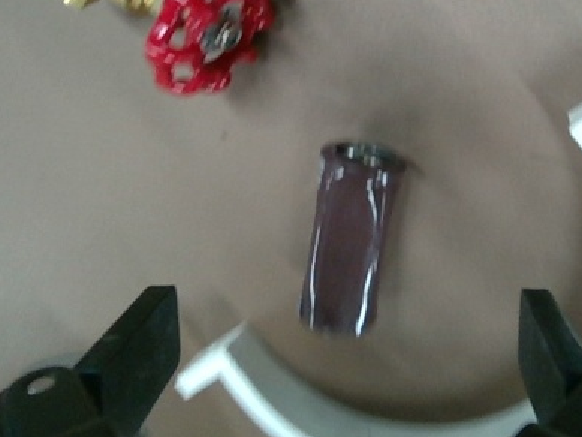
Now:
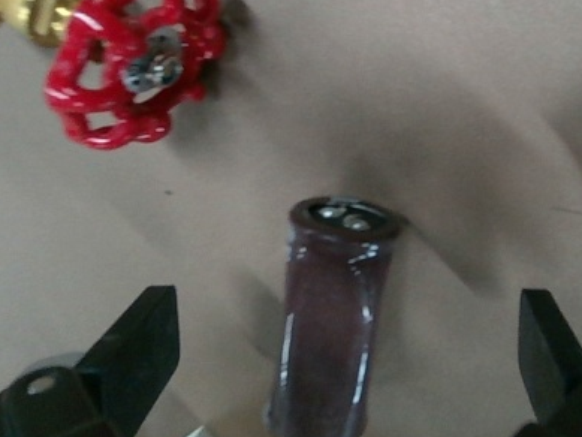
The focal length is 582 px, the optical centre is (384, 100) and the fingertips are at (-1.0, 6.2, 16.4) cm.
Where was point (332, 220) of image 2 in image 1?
[354, 159]
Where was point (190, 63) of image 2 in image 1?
[247, 31]
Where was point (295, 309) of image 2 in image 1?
[322, 224]
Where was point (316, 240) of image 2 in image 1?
[340, 171]
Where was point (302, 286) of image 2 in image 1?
[329, 207]
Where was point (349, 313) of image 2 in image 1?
[364, 228]
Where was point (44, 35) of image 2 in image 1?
[136, 8]
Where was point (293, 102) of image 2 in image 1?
[326, 65]
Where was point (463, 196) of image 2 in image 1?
[457, 143]
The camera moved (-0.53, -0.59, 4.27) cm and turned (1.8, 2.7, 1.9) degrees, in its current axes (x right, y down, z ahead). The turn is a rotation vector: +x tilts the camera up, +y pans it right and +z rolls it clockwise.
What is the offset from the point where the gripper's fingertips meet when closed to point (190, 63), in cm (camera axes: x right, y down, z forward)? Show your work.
Match in image 1: (247, 31)
Lens distortion: small
Corrected for the turn = (247, 31) rotated by (-1.8, -2.7, -1.9) degrees = (216, 54)
Disparity in x = 216 − 190 = 26 px
Pixels from centre = 216 − 384 = -168 px
Depth = (focal length × move right − pixels from centre × move ahead) / disparity = (582 × (-0.53) − (-168) × 4.27) / 26 = (-308.46 − (-717.36)) / 26 = 408.9 / 26 = 15.7 cm
Right of the camera = (x − centre x) × depth / focal length = (190 − 384) × 15.7 / 582 = -5.2 cm
Down from the camera = (y − centre y) × depth / focal length = (63 − 100) × 15.7 / 582 = -1.0 cm
From the fingertips = (right, down, depth) − fingertips = (-5.2, -1.0, 15.7) − (-1.0, 6.2, 16.4) = (-4.2, -7.2, -0.7) cm
Is that point where the fingertips would close? no
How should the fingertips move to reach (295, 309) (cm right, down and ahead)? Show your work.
Match in image 1: (322, 224)
Lens distortion: small
Corrected for the turn = (322, 224) rotated by (-1.8, -2.7, -1.9) degrees = (298, 247)
Disparity in y = 247 − 309 = -62 px
Pixels from centre = 247 − 100 = 147 px
Depth = (focal length × move down − pixels from centre × move ahead) / disparity = (582 × (-0.59) − 147 × 4.27) / (-62) = (-343.38 − 627.69) / (-62) = -971.07 / (-62) = 15.7 cm
Right of the camera = (x − centre x) × depth / focal length = (295 − 384) × 15.7 / 582 = -2.4 cm
Down from the camera = (y − centre y) × depth / focal length = (309 − 100) × 15.7 / 582 = 5.6 cm
From the fingertips = (right, down, depth) − fingertips = (-2.4, 5.6, 15.7) − (-1.0, 6.2, 16.4) = (-1.4, -0.6, -0.7) cm
Is that point where the fingertips would close? yes
